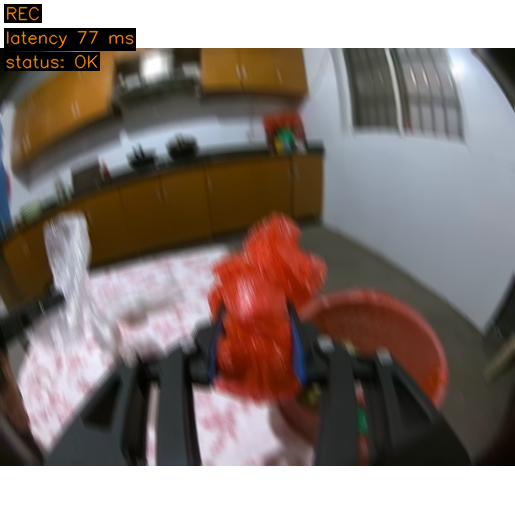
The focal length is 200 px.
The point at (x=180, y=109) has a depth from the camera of 154.9 centimeters.
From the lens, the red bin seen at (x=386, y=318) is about 30.7 centimeters away.
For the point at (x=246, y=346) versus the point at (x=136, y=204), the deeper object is the point at (x=136, y=204).
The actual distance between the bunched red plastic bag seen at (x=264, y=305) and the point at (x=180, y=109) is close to 230.2 centimeters.
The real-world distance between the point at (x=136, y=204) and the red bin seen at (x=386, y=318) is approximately 174.6 centimeters.
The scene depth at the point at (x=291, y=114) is 181.9 centimeters.
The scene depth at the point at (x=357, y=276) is 122.2 centimeters.
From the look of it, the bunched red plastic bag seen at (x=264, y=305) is 9.7 centimeters from the camera.
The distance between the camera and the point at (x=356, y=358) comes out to 6.7 centimeters.
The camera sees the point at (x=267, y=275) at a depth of 12.5 centimeters.
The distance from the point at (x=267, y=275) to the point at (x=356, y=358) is 7.4 centimeters.
